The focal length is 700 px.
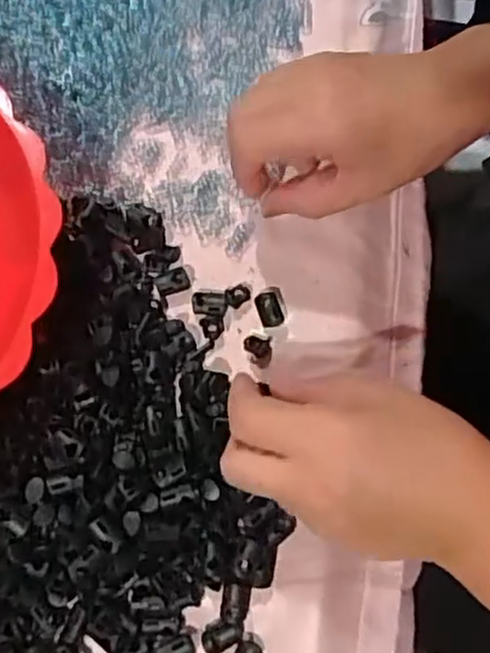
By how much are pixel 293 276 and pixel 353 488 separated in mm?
153

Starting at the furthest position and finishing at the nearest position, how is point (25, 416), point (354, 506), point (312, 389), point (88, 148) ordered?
1. point (88, 148)
2. point (25, 416)
3. point (312, 389)
4. point (354, 506)

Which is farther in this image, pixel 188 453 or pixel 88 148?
pixel 88 148

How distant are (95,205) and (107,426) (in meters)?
0.13

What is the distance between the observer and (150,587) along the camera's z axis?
37.1 cm

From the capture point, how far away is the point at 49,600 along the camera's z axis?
14.61 inches

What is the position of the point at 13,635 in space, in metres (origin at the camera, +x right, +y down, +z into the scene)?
(-0.120, 0.160, 0.371)

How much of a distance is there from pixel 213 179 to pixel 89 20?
0.430ft

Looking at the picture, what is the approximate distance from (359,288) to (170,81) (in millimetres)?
179

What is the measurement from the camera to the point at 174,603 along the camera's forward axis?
0.37 m

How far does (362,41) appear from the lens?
0.45 meters

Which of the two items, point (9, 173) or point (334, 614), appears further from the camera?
point (9, 173)

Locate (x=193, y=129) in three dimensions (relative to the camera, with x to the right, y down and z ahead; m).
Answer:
(-0.032, -0.124, 0.438)

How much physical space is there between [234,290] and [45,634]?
21.0 centimetres

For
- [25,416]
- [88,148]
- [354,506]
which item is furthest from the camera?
[88,148]

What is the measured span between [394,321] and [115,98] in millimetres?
221

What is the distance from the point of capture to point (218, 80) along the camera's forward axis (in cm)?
44.3

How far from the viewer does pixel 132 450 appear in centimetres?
37.4

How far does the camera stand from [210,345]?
1.327ft

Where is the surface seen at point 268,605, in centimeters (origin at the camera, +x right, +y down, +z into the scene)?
(1.3, 14.8, 37.5)

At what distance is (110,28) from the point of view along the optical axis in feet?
1.46

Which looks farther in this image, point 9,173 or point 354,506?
point 9,173

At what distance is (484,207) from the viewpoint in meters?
0.47
